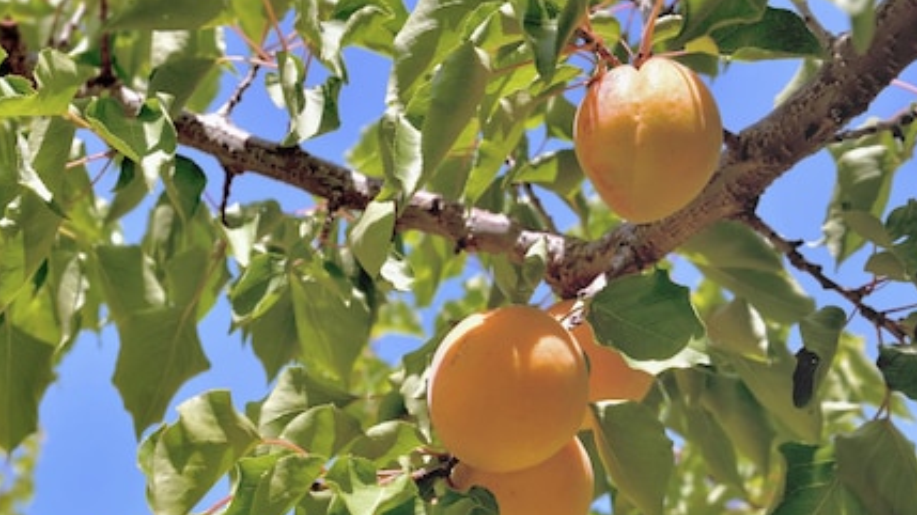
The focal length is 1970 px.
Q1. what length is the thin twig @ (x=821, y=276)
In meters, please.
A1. 0.075

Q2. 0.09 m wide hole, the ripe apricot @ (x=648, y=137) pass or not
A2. yes

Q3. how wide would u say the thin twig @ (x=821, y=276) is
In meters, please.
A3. 0.004

